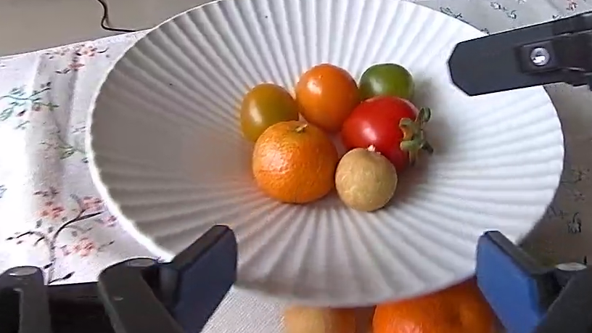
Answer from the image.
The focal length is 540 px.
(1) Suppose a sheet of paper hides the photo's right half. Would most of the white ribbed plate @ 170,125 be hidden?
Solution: no
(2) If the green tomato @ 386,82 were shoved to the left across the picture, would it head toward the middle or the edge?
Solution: the middle
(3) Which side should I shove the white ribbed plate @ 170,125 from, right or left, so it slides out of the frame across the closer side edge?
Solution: right
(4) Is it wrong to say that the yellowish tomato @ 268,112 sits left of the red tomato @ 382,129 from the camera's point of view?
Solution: no
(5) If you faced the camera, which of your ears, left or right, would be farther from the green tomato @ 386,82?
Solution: right
